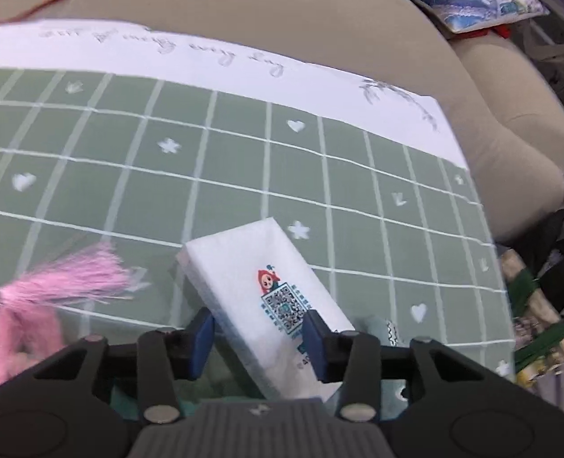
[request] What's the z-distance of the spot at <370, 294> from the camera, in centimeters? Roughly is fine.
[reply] Somewhere near 21 cm.
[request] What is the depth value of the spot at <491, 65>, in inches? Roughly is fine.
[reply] Its depth is about 22 in.
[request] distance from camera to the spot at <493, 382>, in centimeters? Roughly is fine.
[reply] Close to 6 cm.
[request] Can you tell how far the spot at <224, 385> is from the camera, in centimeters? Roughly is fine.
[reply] Somewhere near 16 cm.
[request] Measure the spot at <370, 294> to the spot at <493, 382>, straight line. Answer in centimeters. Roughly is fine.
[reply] Estimated: 15 cm.
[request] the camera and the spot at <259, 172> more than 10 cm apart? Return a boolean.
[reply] true
